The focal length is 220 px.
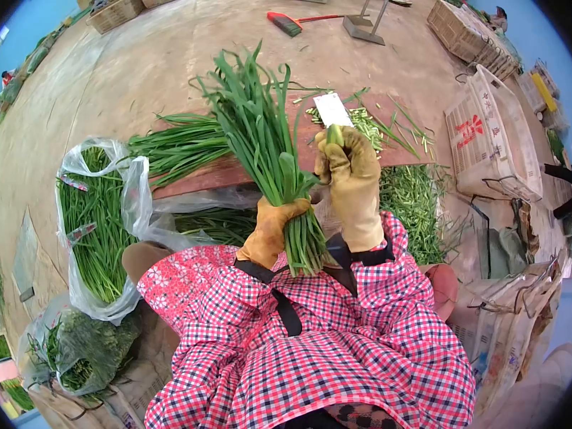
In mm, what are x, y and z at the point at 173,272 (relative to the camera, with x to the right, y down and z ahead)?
(-252, 130, 436)

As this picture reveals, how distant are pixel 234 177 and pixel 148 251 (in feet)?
0.968

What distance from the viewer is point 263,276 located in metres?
0.366

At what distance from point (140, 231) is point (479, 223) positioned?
1.724 meters

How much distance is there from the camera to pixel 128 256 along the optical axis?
402 millimetres

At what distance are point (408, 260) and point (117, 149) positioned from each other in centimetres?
82.3

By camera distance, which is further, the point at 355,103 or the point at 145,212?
the point at 355,103

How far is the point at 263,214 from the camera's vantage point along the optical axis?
37.6cm

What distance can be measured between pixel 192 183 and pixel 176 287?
0.284 meters

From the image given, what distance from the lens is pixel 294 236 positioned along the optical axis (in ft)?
1.237

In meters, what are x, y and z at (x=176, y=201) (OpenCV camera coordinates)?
(-0.336, -0.041, 0.616)

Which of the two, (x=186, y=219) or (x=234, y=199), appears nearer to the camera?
(x=234, y=199)

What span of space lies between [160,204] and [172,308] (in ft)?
1.173

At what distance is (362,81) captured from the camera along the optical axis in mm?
1063

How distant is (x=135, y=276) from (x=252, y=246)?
0.998ft

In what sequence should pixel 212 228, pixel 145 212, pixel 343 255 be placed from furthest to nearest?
pixel 212 228 → pixel 145 212 → pixel 343 255

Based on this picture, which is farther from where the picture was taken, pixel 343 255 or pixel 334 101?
pixel 334 101

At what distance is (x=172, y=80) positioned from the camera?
1.003m

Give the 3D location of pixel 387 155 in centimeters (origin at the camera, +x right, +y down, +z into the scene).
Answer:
(30.4, -17.8, 59.1)

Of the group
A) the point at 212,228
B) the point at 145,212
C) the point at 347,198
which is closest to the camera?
the point at 347,198

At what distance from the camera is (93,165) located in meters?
0.535

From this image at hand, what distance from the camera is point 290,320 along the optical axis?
383 mm

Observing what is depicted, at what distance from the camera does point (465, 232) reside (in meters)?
0.981
